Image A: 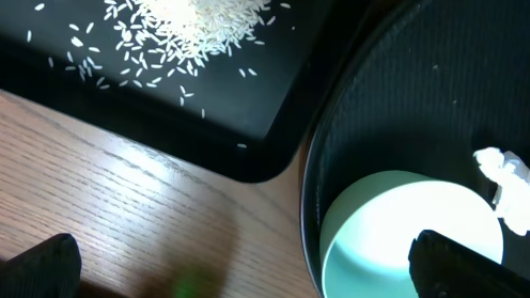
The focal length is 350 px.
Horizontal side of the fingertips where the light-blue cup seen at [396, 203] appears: right
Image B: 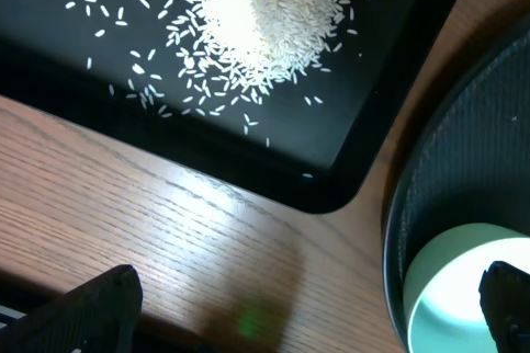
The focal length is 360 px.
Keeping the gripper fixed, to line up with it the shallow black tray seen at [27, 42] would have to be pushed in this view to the right.
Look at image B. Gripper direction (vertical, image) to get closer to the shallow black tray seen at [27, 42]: up.
